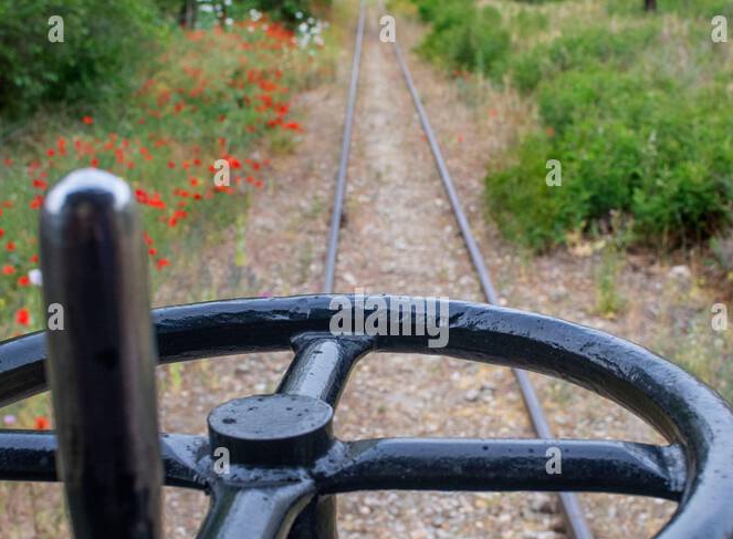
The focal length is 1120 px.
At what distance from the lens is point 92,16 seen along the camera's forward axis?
452 inches

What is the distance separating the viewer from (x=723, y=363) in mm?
6081

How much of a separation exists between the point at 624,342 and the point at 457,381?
197 inches

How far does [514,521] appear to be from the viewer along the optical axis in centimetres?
467

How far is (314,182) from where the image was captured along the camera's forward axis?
1141 centimetres

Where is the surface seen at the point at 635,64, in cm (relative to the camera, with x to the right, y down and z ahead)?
(305, -231, 1295)

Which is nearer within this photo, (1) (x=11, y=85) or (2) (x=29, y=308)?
(2) (x=29, y=308)

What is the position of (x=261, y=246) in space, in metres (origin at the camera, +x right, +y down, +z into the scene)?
(-0.82, -0.18, 8.90)

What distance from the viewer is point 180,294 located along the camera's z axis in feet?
24.0

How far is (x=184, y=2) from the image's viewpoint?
807 inches

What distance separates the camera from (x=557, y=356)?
4.15ft

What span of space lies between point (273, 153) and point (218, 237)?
3747 mm

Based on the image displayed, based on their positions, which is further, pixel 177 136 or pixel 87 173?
pixel 177 136

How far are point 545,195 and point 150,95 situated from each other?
5437 mm

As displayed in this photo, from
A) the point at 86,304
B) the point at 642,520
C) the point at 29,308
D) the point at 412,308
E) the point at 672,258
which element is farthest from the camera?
the point at 672,258

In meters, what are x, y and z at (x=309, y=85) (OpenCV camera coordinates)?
(-0.92, -2.92, 18.37)

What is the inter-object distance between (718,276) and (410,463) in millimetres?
7002

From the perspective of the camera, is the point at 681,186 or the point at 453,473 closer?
the point at 453,473

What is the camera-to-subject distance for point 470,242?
28.2ft

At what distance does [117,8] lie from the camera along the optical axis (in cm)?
1170

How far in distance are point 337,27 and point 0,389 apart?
30.1m

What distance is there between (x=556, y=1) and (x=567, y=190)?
18.1 m

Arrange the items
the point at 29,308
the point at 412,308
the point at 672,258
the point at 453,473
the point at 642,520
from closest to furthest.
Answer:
the point at 453,473, the point at 412,308, the point at 642,520, the point at 29,308, the point at 672,258
